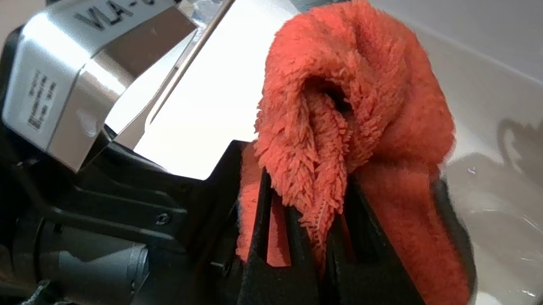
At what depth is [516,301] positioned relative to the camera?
0.300m

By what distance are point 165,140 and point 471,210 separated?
1.336ft

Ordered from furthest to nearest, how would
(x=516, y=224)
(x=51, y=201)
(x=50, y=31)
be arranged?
(x=516, y=224), (x=51, y=201), (x=50, y=31)

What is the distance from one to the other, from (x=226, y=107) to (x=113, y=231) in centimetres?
36.6

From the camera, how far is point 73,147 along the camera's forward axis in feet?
0.380

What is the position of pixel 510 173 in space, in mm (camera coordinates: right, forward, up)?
(213, 313, -19)

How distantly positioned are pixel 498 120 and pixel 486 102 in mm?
18

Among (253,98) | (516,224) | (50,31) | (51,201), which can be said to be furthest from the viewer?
(253,98)

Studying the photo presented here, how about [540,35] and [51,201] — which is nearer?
[51,201]

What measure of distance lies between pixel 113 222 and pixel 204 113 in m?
0.388

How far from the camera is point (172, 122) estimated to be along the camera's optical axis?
1.774 ft

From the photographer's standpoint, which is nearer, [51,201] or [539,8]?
[51,201]

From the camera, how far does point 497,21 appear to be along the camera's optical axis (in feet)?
0.876

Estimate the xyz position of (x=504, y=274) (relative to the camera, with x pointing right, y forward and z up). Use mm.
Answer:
(208, 310, -109)

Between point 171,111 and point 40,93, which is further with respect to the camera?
point 171,111

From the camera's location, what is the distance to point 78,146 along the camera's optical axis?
0.116m

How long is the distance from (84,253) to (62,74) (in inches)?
3.00

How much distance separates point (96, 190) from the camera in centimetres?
14.1

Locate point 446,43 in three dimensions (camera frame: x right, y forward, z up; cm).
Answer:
(13.9, 28.5, 8.6)

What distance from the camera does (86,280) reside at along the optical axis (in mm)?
145

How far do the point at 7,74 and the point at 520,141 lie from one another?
330mm

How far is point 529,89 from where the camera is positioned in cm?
24.7

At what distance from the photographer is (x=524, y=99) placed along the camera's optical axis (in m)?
0.256
